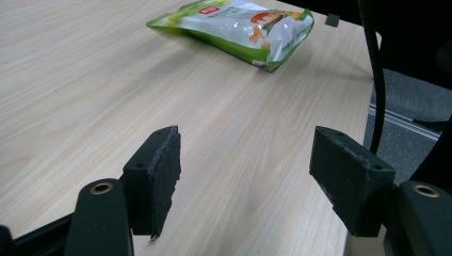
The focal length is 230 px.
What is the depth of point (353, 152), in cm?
7.8
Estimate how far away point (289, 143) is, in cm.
21.5
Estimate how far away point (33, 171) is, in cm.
17.5
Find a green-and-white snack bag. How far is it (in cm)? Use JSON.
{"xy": [240, 25], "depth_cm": 27.9}
